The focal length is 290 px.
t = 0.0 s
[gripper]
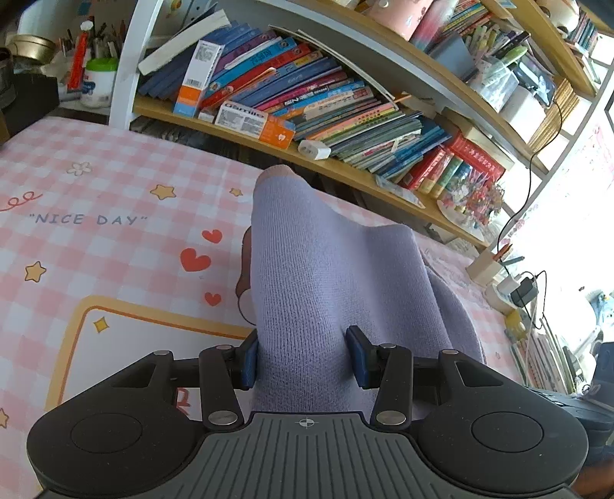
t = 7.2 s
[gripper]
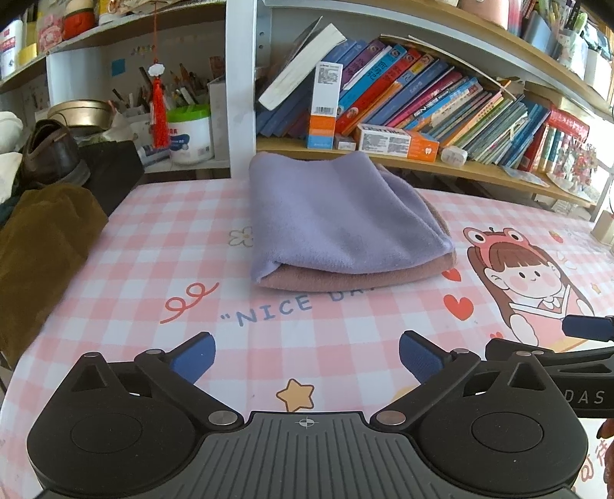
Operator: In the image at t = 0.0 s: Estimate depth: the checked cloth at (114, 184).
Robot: That's 29.9 centimeters.
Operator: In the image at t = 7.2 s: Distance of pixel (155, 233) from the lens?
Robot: About 30.4 centimeters.
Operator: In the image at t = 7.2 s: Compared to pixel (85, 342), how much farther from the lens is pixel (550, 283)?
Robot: About 9.8 centimeters further away.
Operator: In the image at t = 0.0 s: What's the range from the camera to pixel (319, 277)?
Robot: Around 14.2 centimeters.
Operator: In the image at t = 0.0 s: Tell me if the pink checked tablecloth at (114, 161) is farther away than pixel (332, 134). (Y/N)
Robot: N
